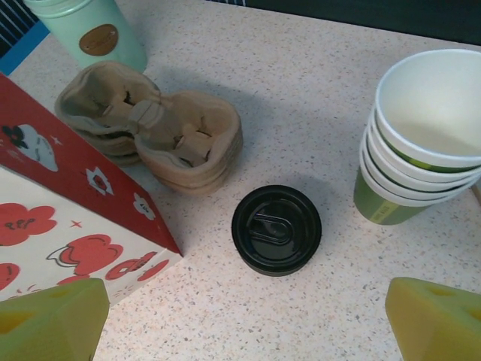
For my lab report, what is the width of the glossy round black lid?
I'd put it at 89 mm.
